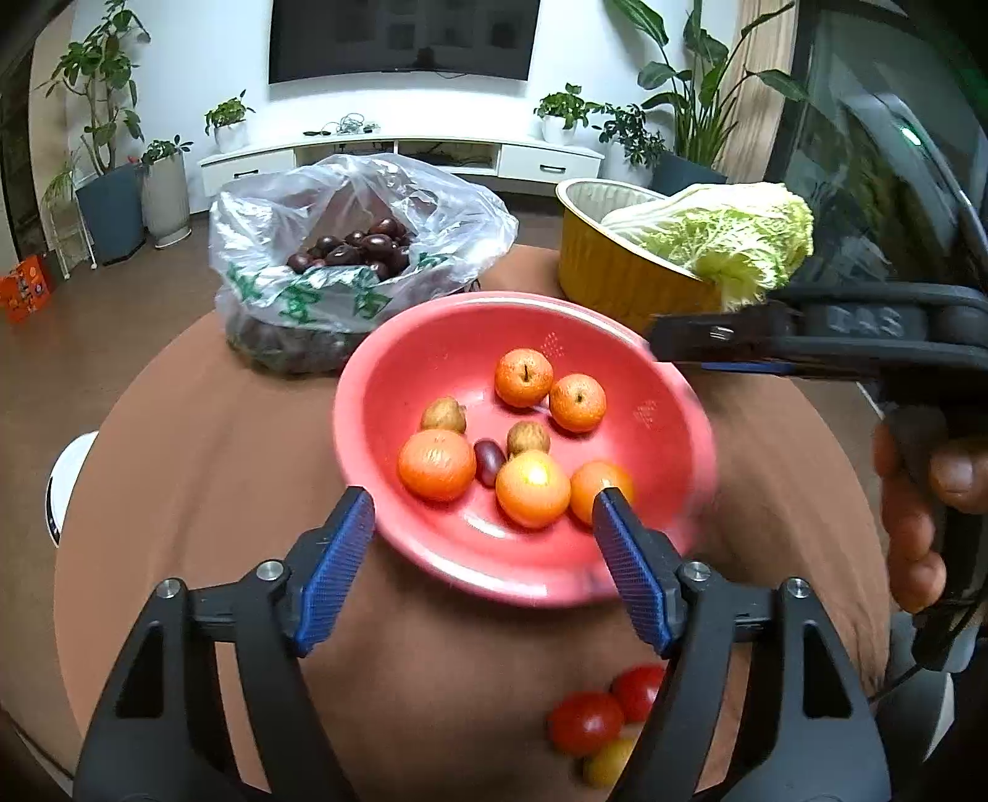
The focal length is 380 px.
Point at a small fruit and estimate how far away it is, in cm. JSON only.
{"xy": [523, 374], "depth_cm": 23.8}
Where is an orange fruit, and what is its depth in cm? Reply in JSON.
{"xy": [437, 463], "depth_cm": 18.1}
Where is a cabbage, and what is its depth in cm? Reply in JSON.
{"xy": [742, 237], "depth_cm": 20.1}
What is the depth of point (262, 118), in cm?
136.1
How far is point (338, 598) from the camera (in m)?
0.081
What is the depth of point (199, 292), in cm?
116.7
